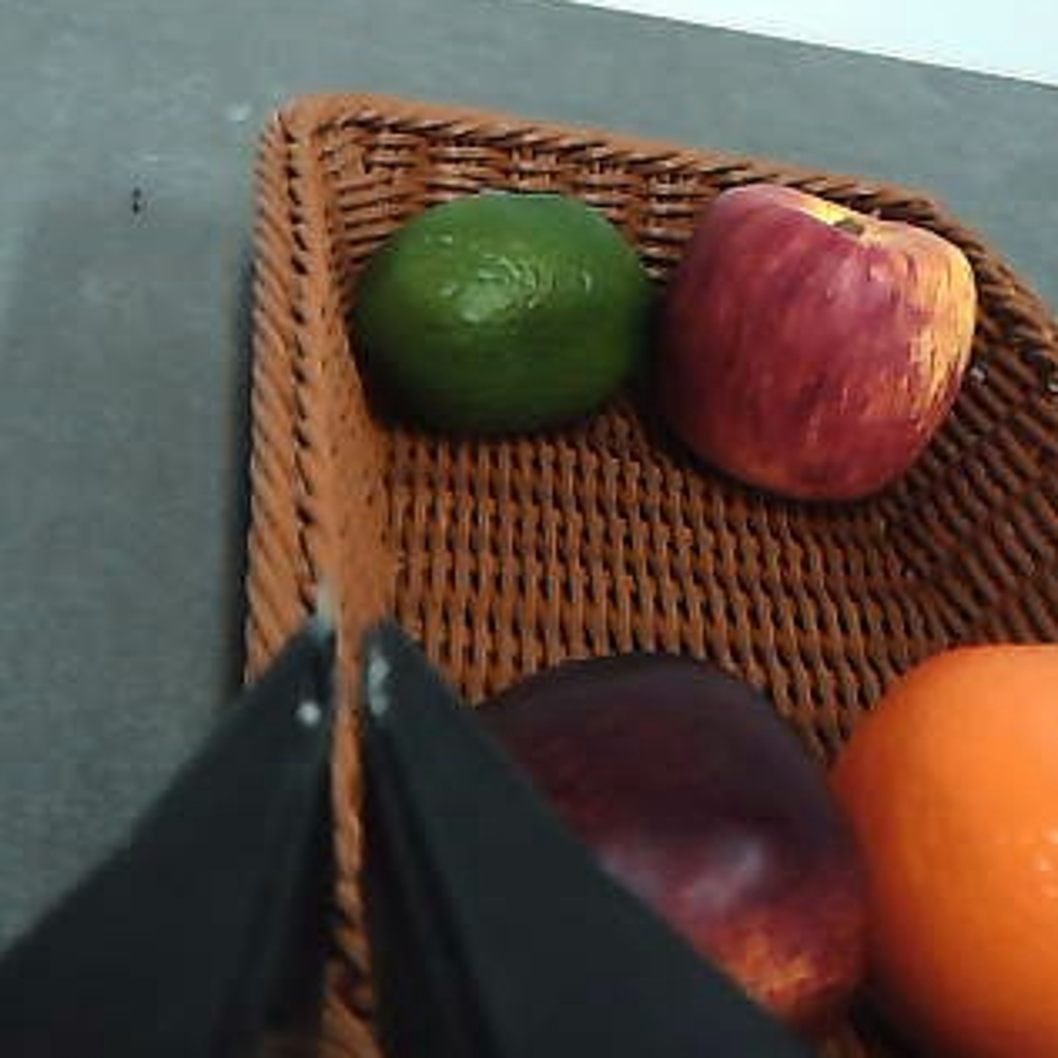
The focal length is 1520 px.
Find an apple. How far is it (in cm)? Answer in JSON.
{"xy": [811, 316], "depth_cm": 34.0}
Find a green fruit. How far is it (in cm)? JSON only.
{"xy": [500, 306], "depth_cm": 34.3}
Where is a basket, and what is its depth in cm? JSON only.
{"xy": [1049, 523], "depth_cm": 33.5}
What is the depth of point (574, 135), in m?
0.417
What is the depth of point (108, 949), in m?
0.080
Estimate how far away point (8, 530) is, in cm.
32.8
